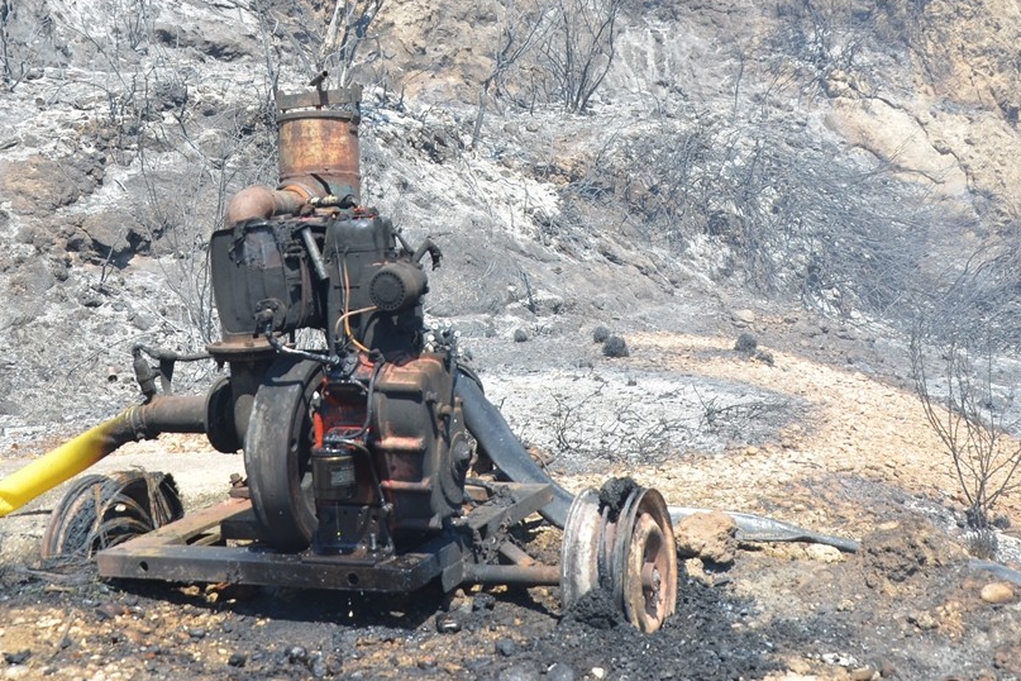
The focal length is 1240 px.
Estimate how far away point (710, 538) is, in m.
5.43
